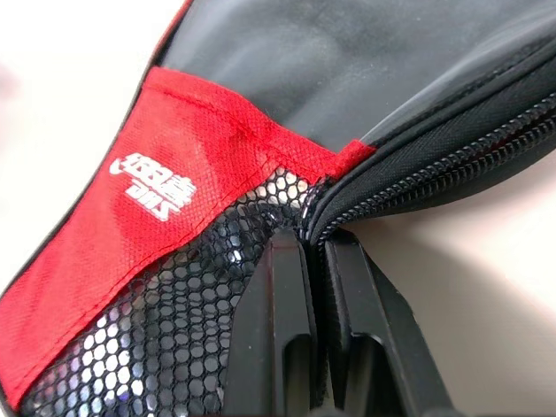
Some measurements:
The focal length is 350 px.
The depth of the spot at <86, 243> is 12.6 centimeters.
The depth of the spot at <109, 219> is 12.2 centimeters.
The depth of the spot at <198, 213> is 10.9 centimeters.
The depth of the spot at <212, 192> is 11.0 centimeters.
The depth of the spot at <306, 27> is 12.2 centimeters.
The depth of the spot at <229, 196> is 10.8 centimeters.
